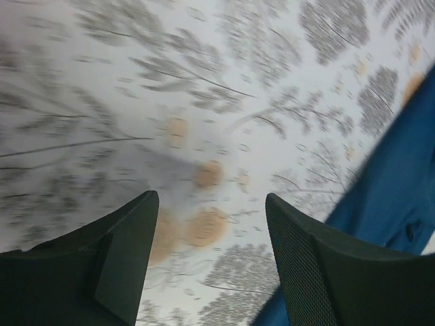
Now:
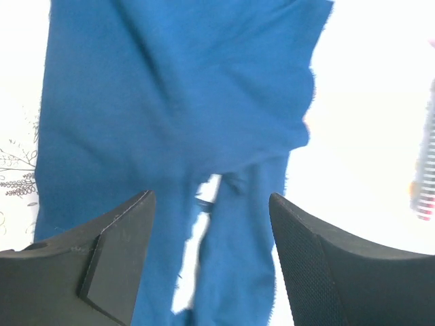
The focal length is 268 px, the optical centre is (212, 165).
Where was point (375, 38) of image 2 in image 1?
out of view
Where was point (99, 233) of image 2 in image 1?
on the gripper
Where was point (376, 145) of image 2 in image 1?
out of view
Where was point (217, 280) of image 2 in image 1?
hidden
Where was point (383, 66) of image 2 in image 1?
out of view
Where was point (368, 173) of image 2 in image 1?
out of view
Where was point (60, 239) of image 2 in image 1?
on the gripper
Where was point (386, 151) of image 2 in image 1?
out of view
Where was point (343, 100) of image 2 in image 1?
out of view
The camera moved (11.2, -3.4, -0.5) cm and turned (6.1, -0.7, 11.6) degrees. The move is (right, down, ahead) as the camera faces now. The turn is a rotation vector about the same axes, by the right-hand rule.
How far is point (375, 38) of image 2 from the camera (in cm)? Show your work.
In image 1: out of view, so can't triangulate
Depth by eye ~ 34.2 cm
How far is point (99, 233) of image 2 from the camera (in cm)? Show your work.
In image 1: it moves with the camera, so can't triangulate
Depth by eye ~ 8.5 cm
